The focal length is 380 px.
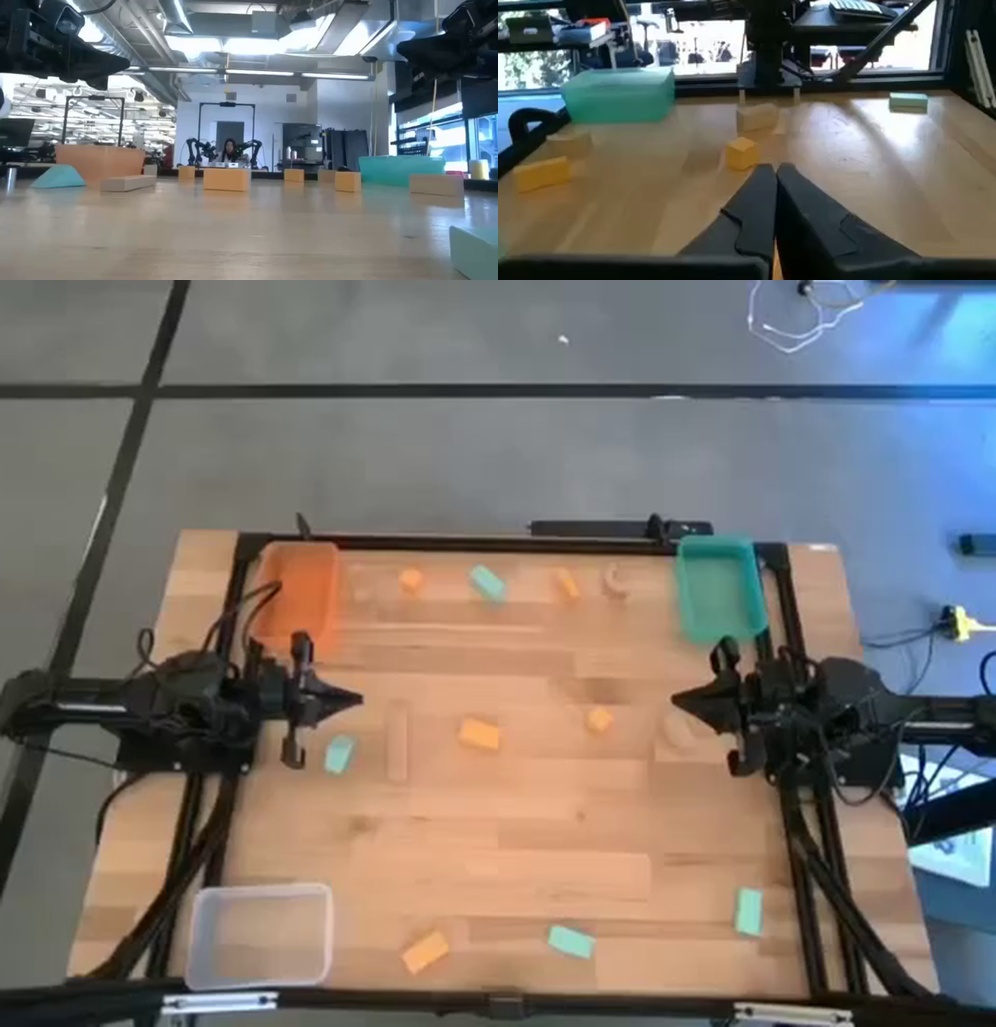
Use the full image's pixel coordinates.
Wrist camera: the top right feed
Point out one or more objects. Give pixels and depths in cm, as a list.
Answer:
- orange block [741, 151]: 48.2 cm

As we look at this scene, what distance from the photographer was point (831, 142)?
0.552 metres

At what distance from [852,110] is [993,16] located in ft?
1.237

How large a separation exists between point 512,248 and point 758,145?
32.4 cm

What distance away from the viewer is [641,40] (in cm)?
306.9

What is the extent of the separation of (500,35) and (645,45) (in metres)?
1.133

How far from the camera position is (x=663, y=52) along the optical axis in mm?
3082

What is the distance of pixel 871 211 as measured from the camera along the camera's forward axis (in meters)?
0.398

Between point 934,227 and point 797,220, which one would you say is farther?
point 934,227

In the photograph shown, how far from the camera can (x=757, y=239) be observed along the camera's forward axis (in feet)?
0.211

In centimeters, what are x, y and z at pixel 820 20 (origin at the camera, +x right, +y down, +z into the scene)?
(22.0, -35.7, 111.8)

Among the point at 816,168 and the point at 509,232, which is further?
the point at 816,168

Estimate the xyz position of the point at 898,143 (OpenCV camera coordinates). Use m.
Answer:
(0.212, 0.005, 0.538)

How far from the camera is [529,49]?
79.51 inches

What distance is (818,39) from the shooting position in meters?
1.074

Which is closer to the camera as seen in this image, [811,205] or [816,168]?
[811,205]

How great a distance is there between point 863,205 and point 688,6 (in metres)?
0.405

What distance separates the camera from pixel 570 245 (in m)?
0.370
